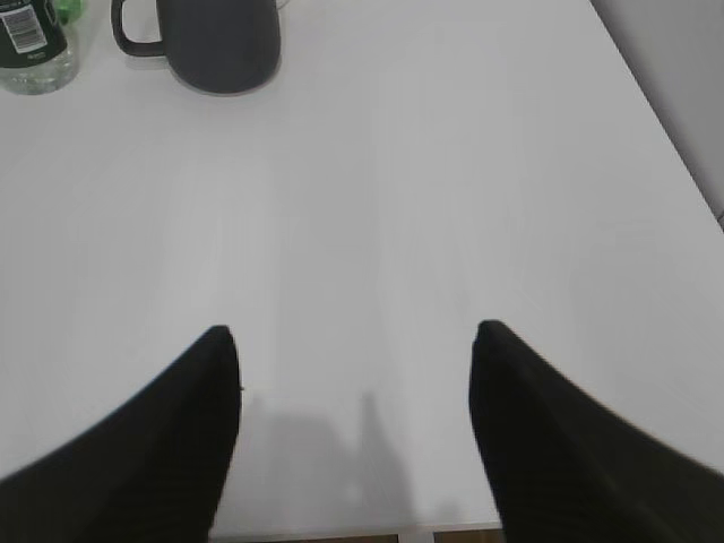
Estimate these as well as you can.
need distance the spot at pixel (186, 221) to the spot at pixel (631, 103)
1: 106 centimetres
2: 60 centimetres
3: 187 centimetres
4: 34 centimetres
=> 4
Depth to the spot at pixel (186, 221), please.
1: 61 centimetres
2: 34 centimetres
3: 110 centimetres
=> 2
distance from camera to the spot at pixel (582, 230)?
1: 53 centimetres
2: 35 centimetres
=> 2
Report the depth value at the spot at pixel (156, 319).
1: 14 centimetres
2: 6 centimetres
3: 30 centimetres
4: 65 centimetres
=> 3
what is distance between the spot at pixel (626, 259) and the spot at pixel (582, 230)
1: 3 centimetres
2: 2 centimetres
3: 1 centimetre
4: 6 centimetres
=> 1
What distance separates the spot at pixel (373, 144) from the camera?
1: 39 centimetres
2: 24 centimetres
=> 1
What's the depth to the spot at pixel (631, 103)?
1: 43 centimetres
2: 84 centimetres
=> 1
